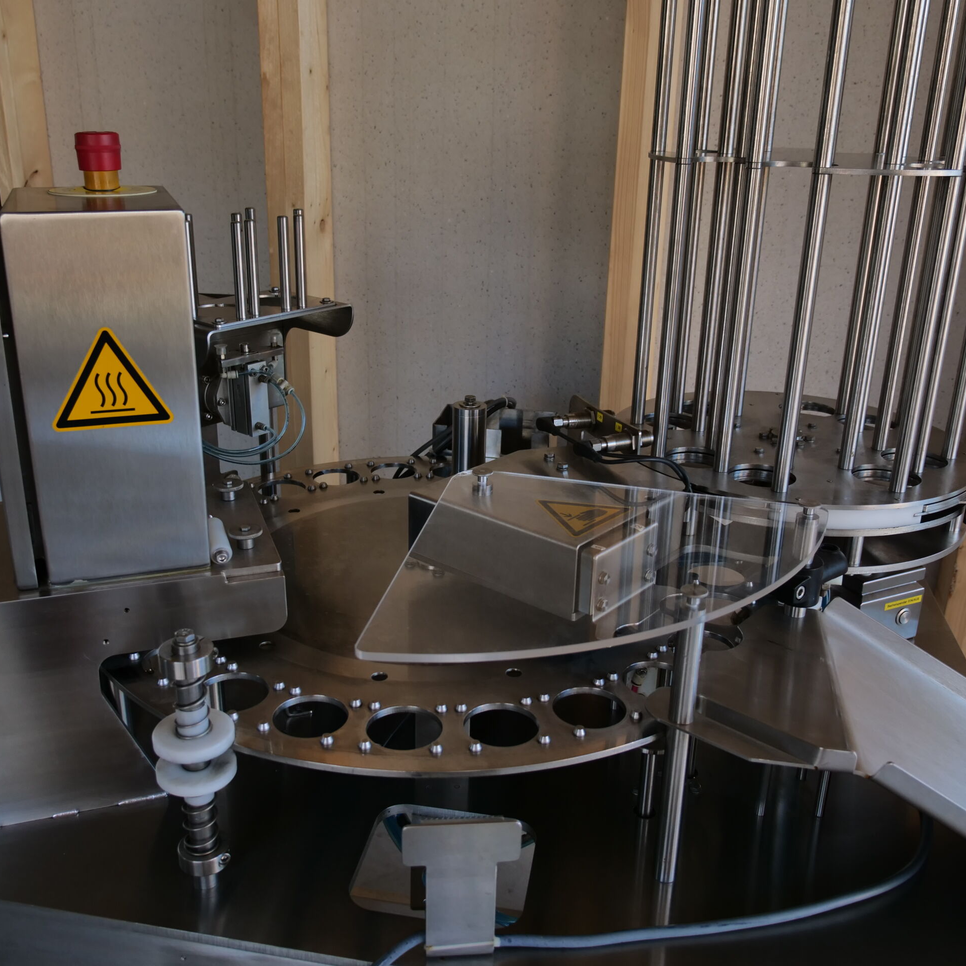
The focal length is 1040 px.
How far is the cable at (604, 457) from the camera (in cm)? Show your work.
Edge pixels: (536, 426), (690, 483)
Actual span: about 17.1 cm
Span in pixels = sqrt((690 - 536)^2 + (483 - 426)^2) = 164 px
Depth = focal length * actual span / span in pixels = 1040 * 17.1 / 164 = 108.4 cm
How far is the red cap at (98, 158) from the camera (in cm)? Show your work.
Edge pixels: (97, 131), (97, 191)
Actual span: about 5.2 cm
Span in pixels = 191 - 131 = 60 px
Depth = focal length * actual span / span in pixels = 1040 * 5.2 / 60 = 90.1 cm
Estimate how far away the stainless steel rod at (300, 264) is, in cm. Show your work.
Edge pixels: (297, 208), (301, 308)
Actual span: about 10.8 cm
Span in pixels = sqrt((301 - 297)^2 + (308 - 208)^2) = 100 px
Depth = focal length * actual span / span in pixels = 1040 * 10.8 / 100 = 112.3 cm
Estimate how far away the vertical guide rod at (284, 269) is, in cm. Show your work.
Edge pixels: (282, 215), (285, 311)
Actual span: about 10.2 cm
Span in pixels = sqrt((285 - 282)^2 + (311 - 215)^2) = 96 px
Depth = focal length * actual span / span in pixels = 1040 * 10.2 / 96 = 110.5 cm
